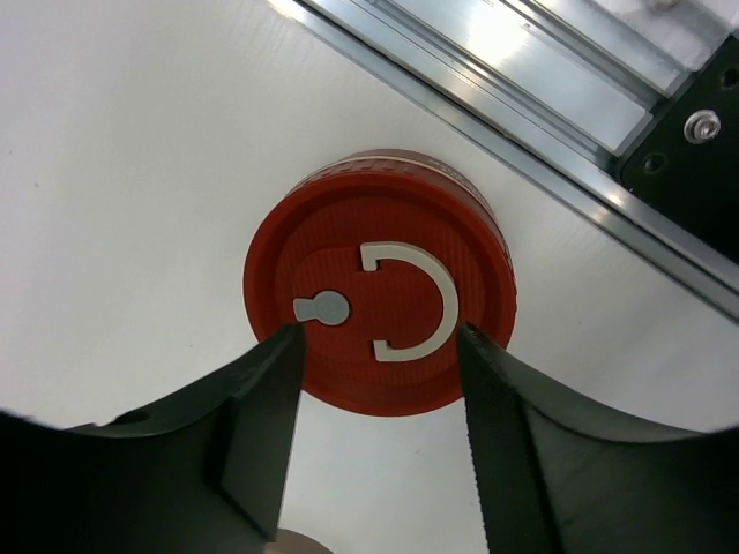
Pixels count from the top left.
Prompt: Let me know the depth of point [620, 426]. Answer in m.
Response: 0.068 metres

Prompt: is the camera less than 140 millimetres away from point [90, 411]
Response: no

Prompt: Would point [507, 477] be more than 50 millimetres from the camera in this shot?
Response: yes

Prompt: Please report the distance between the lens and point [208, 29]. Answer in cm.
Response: 21.3 centimetres

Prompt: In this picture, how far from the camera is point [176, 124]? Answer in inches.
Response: 9.2 inches

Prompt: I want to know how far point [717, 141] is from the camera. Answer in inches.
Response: 7.6 inches

